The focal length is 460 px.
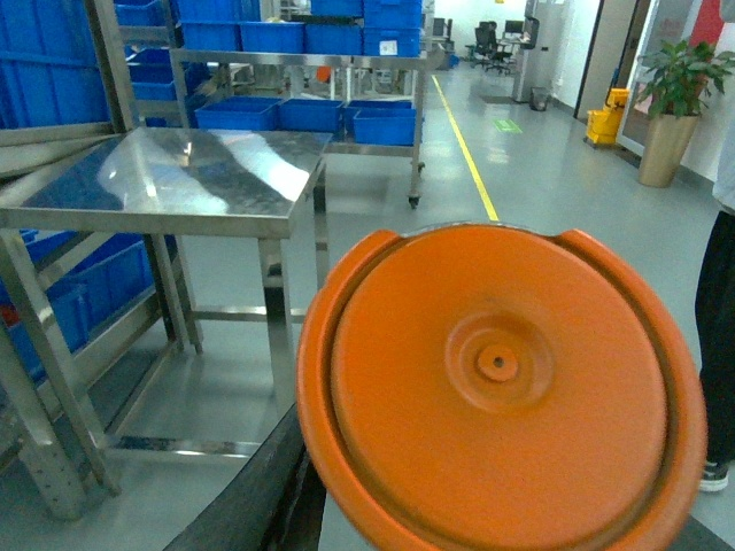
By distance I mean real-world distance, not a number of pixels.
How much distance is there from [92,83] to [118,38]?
13.4 centimetres

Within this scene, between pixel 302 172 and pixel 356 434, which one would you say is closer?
pixel 356 434

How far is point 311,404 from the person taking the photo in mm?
68

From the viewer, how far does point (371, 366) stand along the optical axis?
6.8cm

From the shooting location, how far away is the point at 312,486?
0.240 feet

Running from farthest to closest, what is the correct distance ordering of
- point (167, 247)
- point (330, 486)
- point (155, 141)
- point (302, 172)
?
point (167, 247) > point (155, 141) > point (302, 172) > point (330, 486)

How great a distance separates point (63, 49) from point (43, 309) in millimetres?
634

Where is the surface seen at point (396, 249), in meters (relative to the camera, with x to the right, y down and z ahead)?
(0.003, -0.006, 0.071)

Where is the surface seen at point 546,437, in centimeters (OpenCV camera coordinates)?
(2.4, 2.2, 6.6)

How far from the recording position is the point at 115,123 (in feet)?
3.93

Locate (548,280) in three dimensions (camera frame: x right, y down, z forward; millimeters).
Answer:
(25, -1, 68)

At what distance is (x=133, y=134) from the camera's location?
46.26 inches

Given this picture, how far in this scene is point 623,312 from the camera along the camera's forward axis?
6.7 centimetres

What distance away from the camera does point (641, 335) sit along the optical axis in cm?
6.6

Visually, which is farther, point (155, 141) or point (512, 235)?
point (155, 141)

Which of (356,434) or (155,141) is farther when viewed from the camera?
(155,141)

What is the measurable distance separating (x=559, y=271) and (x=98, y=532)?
4.386 ft

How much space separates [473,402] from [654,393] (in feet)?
0.08

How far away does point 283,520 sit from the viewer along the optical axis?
6.7 cm

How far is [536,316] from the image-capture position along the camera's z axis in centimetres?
6.8

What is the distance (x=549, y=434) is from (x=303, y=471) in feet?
0.12

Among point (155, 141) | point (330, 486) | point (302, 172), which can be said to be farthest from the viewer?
point (155, 141)
